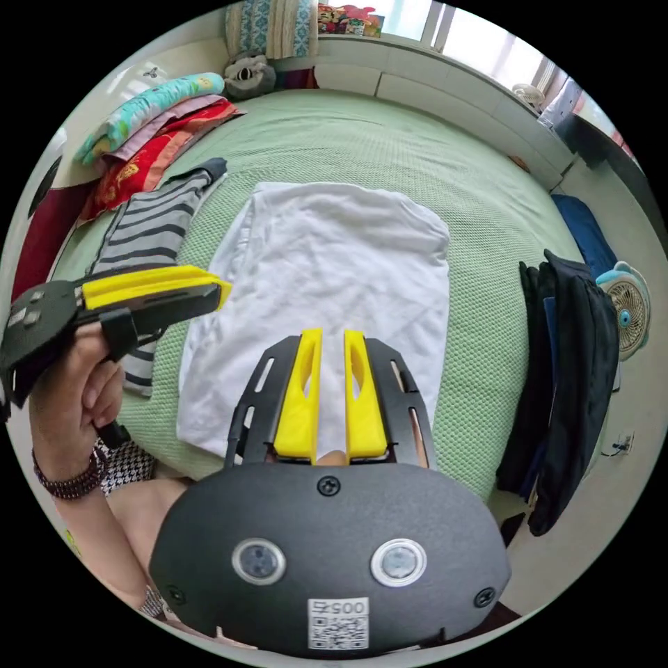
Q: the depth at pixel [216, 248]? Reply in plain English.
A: The z-distance from the camera to pixel [216, 248] is 228 mm.
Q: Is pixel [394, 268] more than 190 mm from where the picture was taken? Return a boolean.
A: true
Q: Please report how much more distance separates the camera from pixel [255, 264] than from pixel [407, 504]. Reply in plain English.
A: With pixel [407, 504] set to zero depth, pixel [255, 264] sits at 193 mm.
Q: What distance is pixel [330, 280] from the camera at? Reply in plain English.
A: The depth of pixel [330, 280] is 237 mm.
